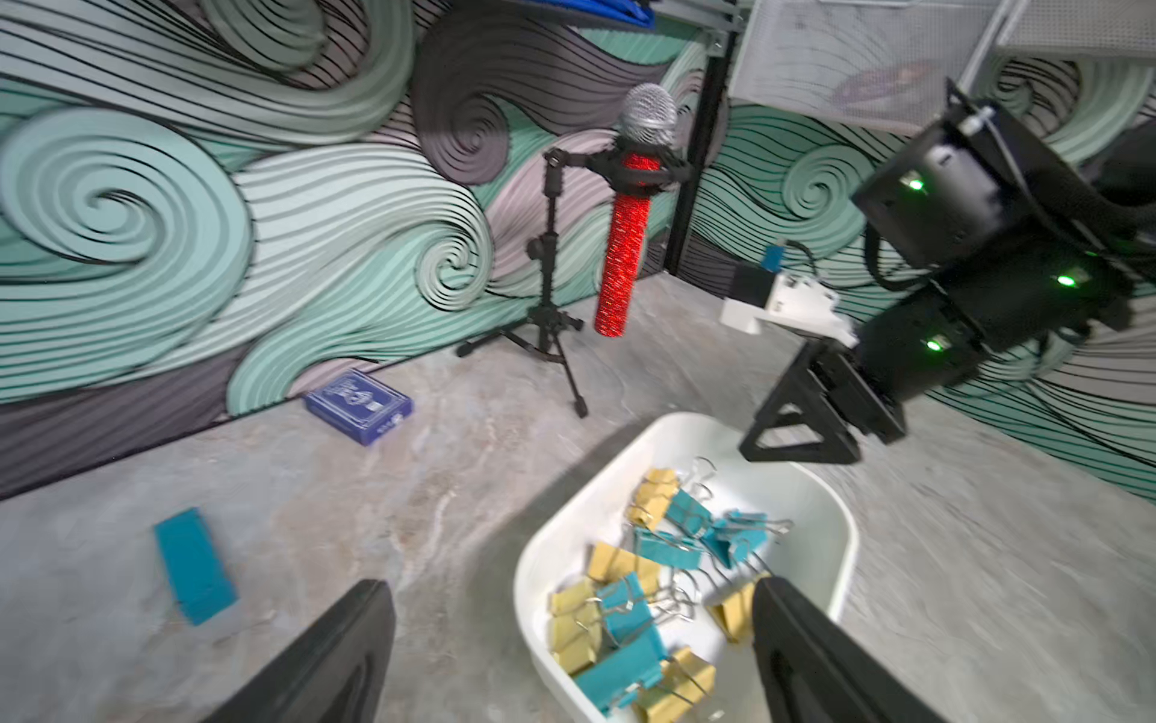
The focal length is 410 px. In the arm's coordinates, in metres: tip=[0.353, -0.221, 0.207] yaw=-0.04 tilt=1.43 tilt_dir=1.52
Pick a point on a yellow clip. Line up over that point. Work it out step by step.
Yellow clip: at (612, 563)
Going straight down, the gripper lands: below the image
Error right in the image ≈ 0.045 m
Error up in the image ≈ 0.127 m
Image right, in the arm's axes = (cos(yaw), sin(yaw)) = (cos(-0.04), sin(-0.04)) = (0.999, -0.040)
Image up, in the arm's axes = (-sin(yaw), cos(yaw)) = (0.040, 0.999)
Move = error right · image right + error up · image up = 0.045 · (0.999, -0.040) + 0.127 · (0.040, 0.999) = (0.050, 0.125) m
Target = tip + move = (0.353, -0.221) + (0.050, 0.125) = (0.403, -0.096) m
Distance to move = √(0.050² + 0.125²) = 0.135 m
Already lined up (within 0.02 m)? 0.135 ≥ 0.02, so no
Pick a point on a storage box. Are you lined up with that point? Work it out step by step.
Storage box: at (355, 402)
Going straight down, the gripper lands: below the image
Error right in the image ≈ -0.206 m
Error up in the image ≈ 0.268 m
Image right, in the arm's axes = (cos(yaw), sin(yaw)) = (cos(-0.04), sin(-0.04)) = (0.999, -0.040)
Image up, in the arm's axes = (-sin(yaw), cos(yaw)) = (0.040, 0.999)
Move = error right · image right + error up · image up = -0.206 · (0.999, -0.040) + 0.268 · (0.040, 0.999) = (-0.195, 0.276) m
Target = tip + move = (0.353, -0.221) + (-0.195, 0.276) = (0.158, 0.055) m
Distance to move = √((-0.195)² + 0.276²) = 0.338 m
Lined up (within 0.02 m)? 0.338 ≥ 0.02, so no
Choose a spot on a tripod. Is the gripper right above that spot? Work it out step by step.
Tripod: at (548, 317)
Going straight down, the gripper lands: below the image
Error right in the image ≈ -0.018 m
Error up in the image ≈ 0.378 m
Image right, in the arm's axes = (cos(yaw), sin(yaw)) = (cos(-0.04), sin(-0.04)) = (0.999, -0.040)
Image up, in the arm's axes = (-sin(yaw), cos(yaw)) = (0.040, 0.999)
Move = error right · image right + error up · image up = -0.018 · (0.999, -0.040) + 0.378 · (0.040, 0.999) = (-0.003, 0.378) m
Target = tip + move = (0.353, -0.221) + (-0.003, 0.378) = (0.350, 0.157) m
Distance to move = √((-0.003)² + 0.378²) = 0.378 m
Lined up (within 0.02 m)? 0.378 ≥ 0.02, so no
